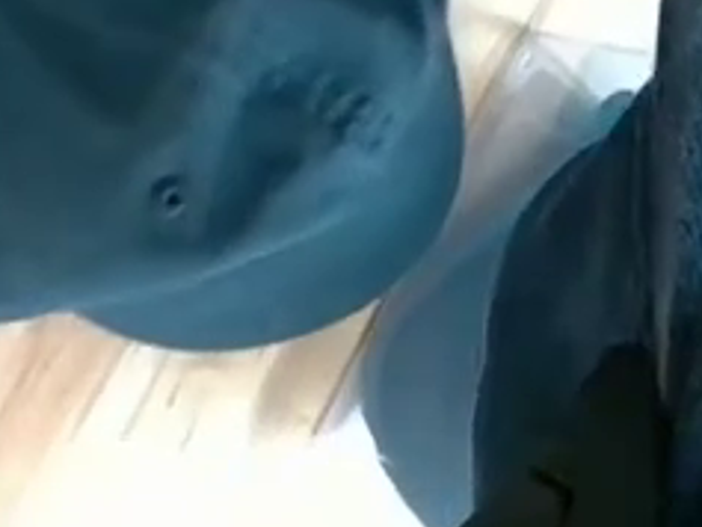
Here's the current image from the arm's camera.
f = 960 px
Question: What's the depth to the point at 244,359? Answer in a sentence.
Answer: In camera coordinates, the point at 244,359 has a depth of 0.347 metres.

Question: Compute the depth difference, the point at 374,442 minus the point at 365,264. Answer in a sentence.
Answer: Measured from the camera, the point at 374,442 sits behind the point at 365,264 by 0.095 metres.

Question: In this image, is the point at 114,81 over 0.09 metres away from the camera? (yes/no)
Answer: Yes

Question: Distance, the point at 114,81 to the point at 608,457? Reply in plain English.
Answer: Straight-line distance, the point at 114,81 to the point at 608,457: 0.127 metres.

